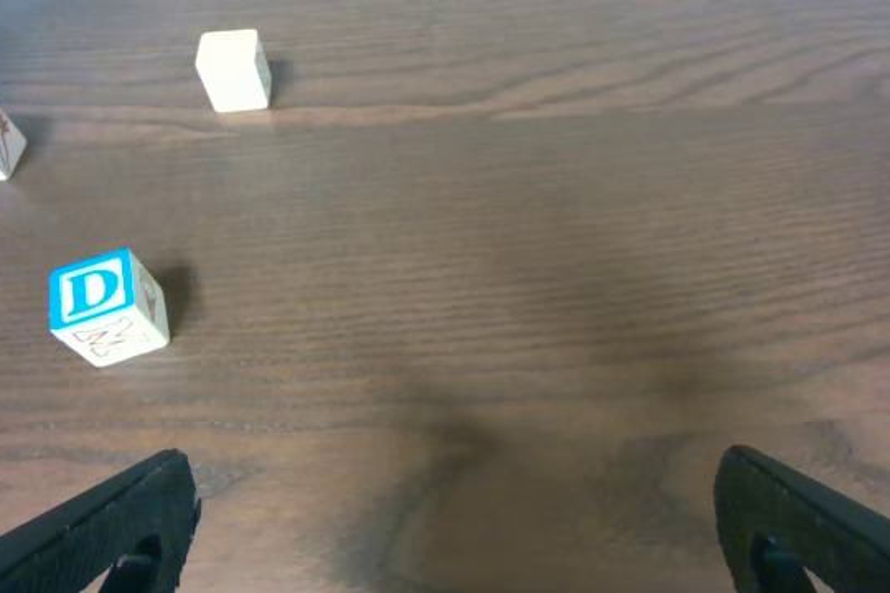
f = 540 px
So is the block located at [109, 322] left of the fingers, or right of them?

Left

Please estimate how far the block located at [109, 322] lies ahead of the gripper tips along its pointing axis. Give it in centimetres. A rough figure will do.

~10 cm

